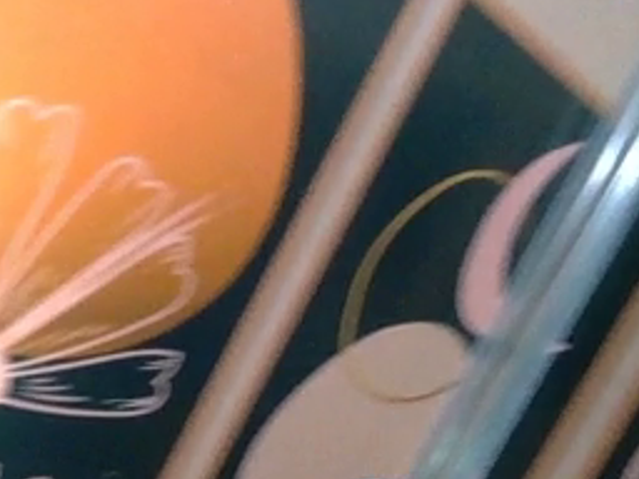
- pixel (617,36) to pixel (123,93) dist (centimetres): 42
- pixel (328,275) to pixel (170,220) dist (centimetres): 14
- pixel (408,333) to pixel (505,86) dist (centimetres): 18
